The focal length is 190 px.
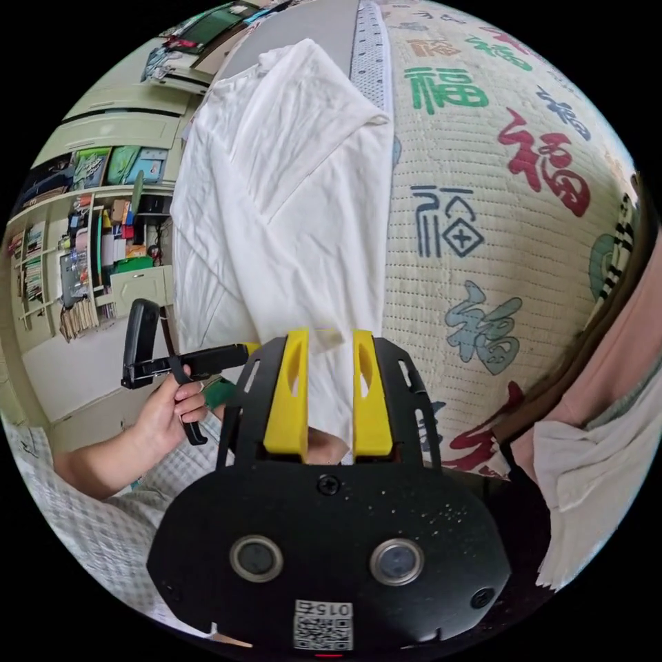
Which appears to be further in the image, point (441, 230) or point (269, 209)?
point (269, 209)

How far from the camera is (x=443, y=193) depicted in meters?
0.146

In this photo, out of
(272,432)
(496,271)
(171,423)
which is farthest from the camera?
(171,423)

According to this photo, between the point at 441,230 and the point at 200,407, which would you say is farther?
the point at 200,407

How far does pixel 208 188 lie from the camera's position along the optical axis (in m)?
0.267

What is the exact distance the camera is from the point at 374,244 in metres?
0.186

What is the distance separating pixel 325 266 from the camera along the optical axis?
21.7cm

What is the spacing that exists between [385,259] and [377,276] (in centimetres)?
2.0

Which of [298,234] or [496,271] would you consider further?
[298,234]

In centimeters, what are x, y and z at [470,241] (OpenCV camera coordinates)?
(13.6, -9.6, 15.0)

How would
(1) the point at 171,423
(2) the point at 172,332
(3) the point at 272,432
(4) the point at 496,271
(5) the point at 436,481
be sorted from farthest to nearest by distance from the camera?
1. (2) the point at 172,332
2. (1) the point at 171,423
3. (4) the point at 496,271
4. (3) the point at 272,432
5. (5) the point at 436,481

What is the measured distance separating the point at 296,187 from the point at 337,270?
0.121 m

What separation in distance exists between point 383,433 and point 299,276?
213mm

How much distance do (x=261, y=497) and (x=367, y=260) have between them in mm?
208

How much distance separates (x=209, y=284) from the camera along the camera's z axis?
330 millimetres

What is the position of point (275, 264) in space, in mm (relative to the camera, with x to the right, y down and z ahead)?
(-78, -99, 244)

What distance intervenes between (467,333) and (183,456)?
1.978ft

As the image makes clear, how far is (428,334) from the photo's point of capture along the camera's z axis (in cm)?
20.3

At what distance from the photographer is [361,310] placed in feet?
0.710

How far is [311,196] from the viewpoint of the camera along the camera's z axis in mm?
195

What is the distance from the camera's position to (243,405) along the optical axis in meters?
0.072

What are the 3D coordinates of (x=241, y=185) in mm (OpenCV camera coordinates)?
(-147, -242, 233)

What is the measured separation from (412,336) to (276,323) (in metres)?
0.183
